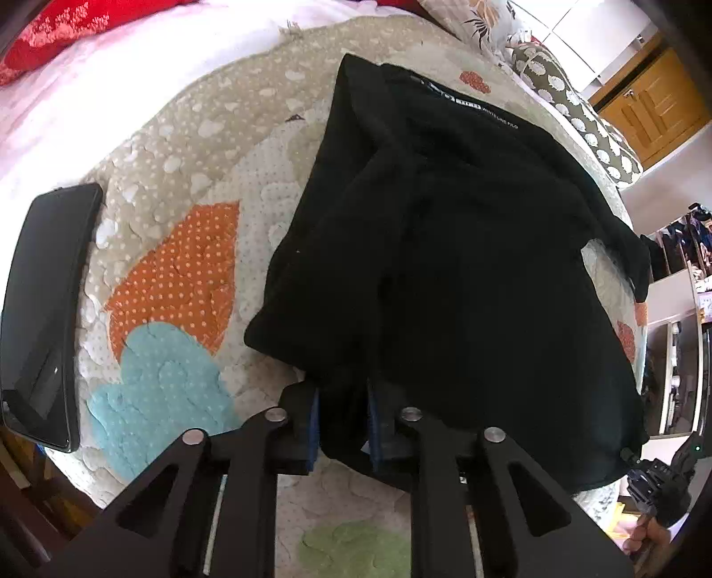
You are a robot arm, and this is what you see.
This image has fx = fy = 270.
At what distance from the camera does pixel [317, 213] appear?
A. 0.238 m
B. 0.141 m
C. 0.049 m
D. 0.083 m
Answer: B
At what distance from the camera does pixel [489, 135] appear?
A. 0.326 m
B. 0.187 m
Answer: B
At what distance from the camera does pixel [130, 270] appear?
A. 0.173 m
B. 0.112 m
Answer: B
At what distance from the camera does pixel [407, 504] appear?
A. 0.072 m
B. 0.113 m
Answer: B
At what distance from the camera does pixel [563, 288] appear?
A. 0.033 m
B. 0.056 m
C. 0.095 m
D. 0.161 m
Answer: D
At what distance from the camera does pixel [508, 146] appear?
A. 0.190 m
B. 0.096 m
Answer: A
